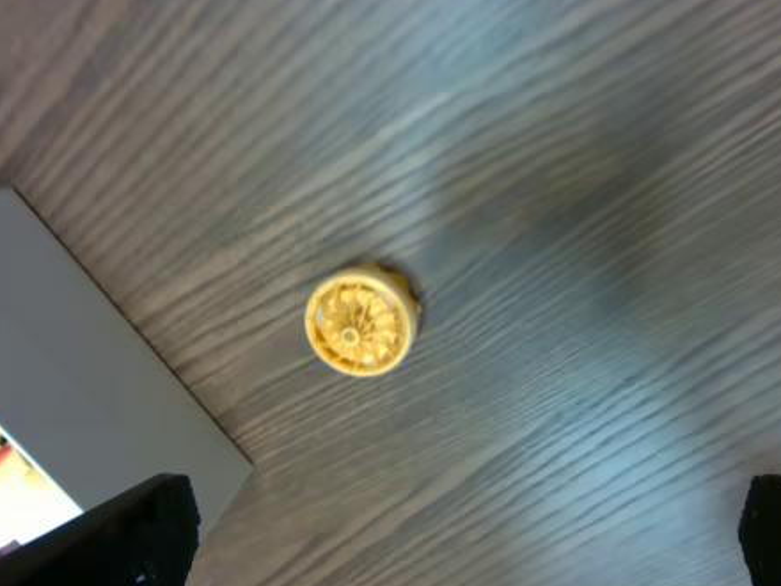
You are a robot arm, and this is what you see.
The horizontal offset in the image from the tool tip to the small yellow wheel-shaped toy is 46 millimeters left.
Ignoring sideways offset, the small yellow wheel-shaped toy is ahead of the fingertips along the gripper's pointing direction by 164 millimeters.
